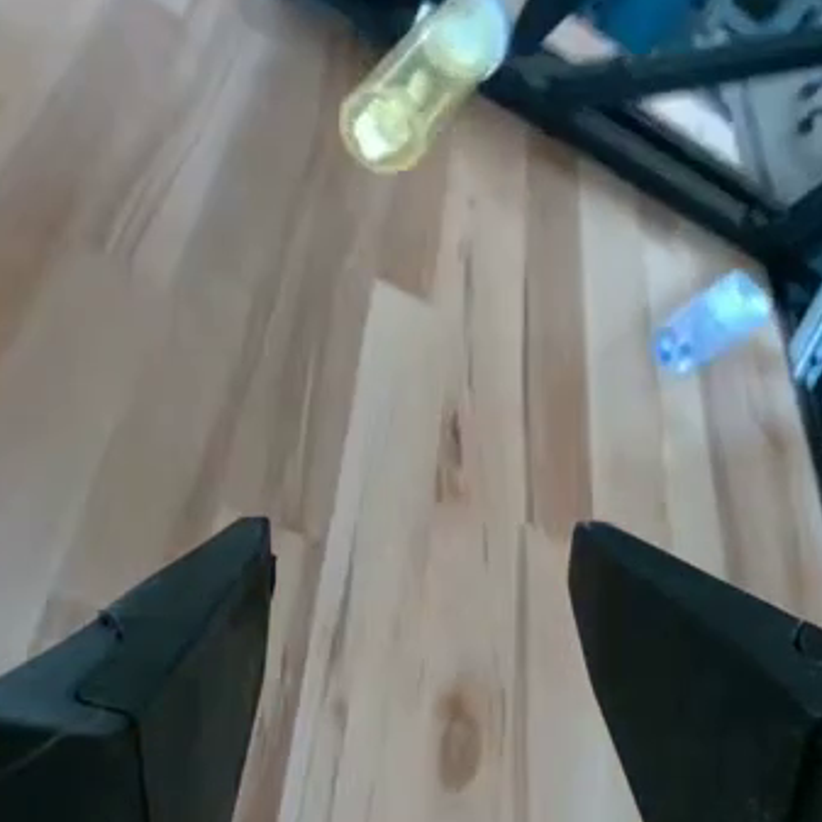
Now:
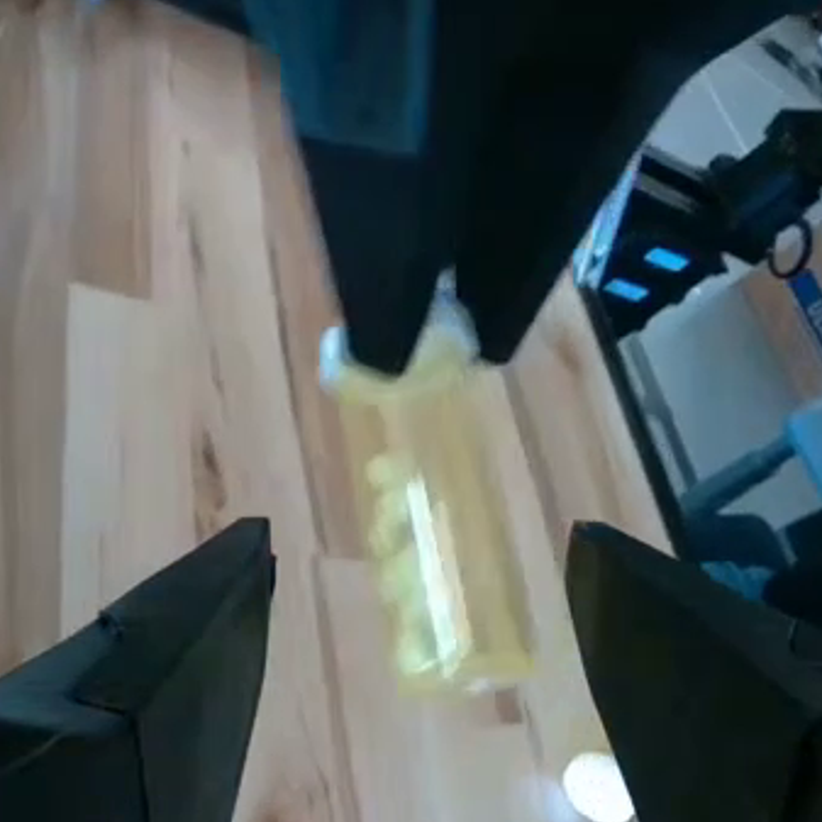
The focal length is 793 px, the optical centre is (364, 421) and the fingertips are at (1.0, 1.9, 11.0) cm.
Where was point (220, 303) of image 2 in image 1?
[480, 320]
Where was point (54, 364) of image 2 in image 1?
[356, 331]
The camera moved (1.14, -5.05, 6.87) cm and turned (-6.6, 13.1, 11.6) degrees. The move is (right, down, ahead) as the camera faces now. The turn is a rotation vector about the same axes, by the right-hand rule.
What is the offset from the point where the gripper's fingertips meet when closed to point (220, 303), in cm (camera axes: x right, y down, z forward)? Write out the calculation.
In image 1: (480, 320)
Lens distortion: small
With the camera's turn undone = (480, 320) rotated by (6.6, -13.1, -11.6) degrees = (267, 223)
Shift in y = 223 - 303 = -80 px
Pixels from centre = 223 - 421 = -198 px
Depth = (focal length · move down - pixels from centre · move ahead) / shift = (793 · (-5.05) - (-198) · 6.87) / (-80) = (-4004.65 - (-1360.26)) / (-80) = -2644.39 / (-80) = 33.1 cm
Right of the camera = (x - centre x) · depth / focal length = (220 - 364) · 33.1 / 793 = -6.0 cm
Down from the camera = (y - centre y) · depth / focal length = (303 - 421) · 33.1 / 793 = -4.9 cm
Offset = (right, down, depth) - fingertips = (-6.0, -4.9, 33.1) - (1.0, 1.9, 11.0) = (-7.0, -6.8, 22.1) cm
Is that point where the fingertips would close? no
